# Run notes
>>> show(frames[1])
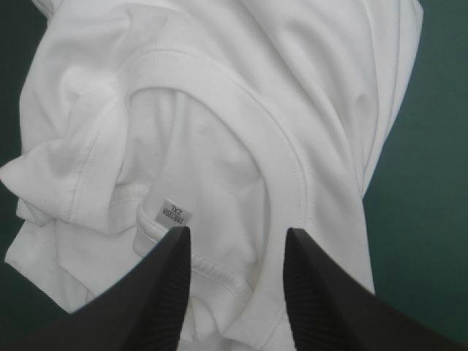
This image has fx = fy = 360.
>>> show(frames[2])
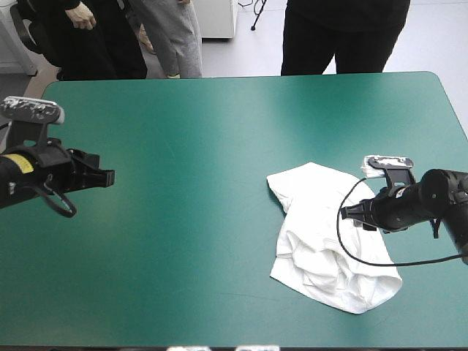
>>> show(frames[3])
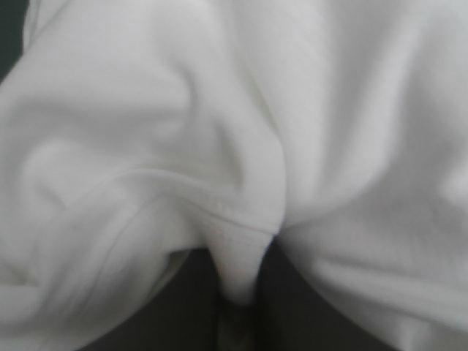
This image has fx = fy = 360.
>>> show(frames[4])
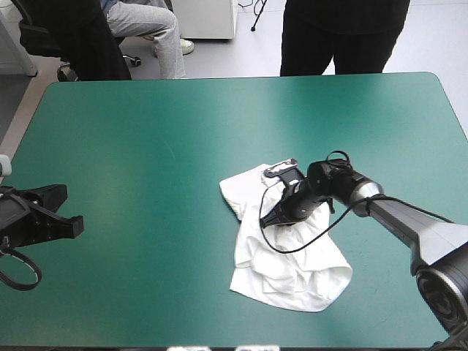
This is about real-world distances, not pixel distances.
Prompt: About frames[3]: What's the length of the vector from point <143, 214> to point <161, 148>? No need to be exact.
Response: 0.02 m.

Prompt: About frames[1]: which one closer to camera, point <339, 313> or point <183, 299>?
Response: Point <339, 313>.

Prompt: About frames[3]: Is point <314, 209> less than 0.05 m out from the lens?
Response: No.

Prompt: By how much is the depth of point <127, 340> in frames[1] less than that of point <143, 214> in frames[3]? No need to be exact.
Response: 0.05 m.

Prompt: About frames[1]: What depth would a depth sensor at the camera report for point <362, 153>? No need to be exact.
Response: 0.18 m.

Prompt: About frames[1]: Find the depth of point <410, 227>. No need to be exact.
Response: 0.21 m.

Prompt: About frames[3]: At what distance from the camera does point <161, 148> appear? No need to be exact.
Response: 0.11 m.

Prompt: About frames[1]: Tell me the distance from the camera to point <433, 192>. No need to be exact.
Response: 0.20 m.

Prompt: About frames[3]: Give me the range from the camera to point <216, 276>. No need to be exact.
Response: 0.09 m.

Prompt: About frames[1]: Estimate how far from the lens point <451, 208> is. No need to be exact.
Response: 0.20 m.

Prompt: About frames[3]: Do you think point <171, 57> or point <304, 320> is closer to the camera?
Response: Point <304, 320>.

